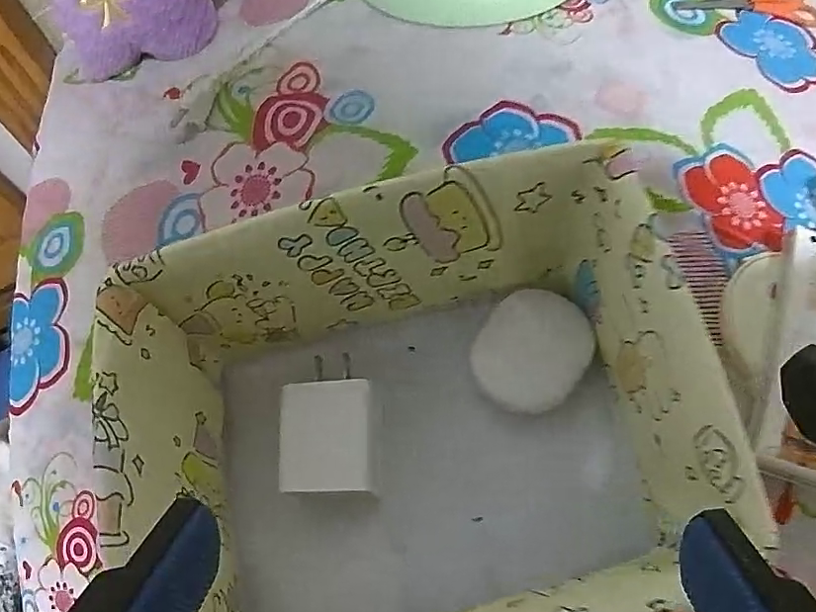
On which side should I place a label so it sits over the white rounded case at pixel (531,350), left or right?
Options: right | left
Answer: right
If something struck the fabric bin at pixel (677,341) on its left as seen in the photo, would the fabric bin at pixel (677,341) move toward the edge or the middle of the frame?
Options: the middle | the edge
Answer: the edge
